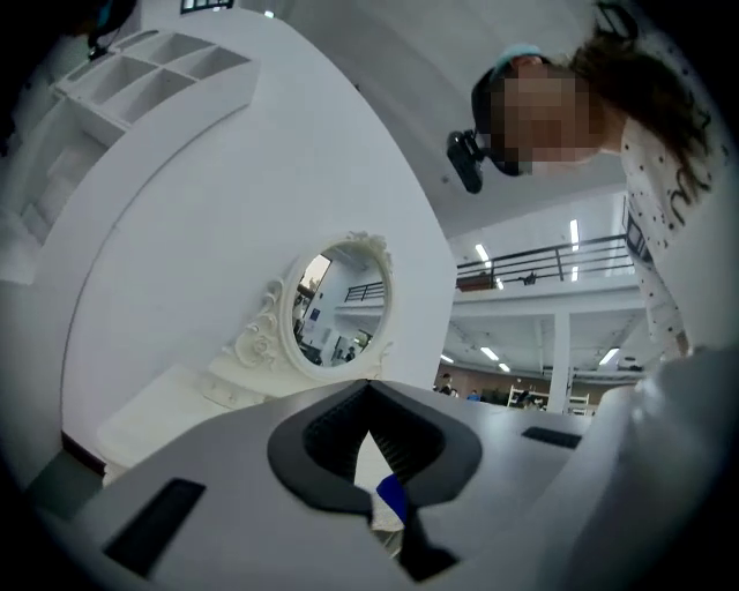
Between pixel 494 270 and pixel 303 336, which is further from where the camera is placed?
pixel 494 270

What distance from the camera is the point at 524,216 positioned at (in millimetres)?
3104

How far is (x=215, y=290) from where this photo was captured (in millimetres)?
466

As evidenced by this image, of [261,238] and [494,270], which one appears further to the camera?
[494,270]

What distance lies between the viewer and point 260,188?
56.3cm

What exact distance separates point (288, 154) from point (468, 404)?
0.981 meters

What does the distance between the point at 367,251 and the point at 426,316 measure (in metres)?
0.586

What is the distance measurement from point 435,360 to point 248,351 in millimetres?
1117

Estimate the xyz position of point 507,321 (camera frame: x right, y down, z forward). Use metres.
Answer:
(2.640, 0.531, 2.795)

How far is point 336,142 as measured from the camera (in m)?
0.784

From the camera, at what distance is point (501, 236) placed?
3799mm

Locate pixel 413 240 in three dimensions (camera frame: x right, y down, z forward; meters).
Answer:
(0.296, -0.346, 1.094)

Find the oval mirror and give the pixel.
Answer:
(335, 305)

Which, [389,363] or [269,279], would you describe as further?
[389,363]

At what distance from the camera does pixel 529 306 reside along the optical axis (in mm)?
2201

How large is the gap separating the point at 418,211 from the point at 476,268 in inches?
124.78

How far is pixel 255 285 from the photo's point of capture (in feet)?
1.788

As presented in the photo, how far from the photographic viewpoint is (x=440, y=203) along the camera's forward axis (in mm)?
4196
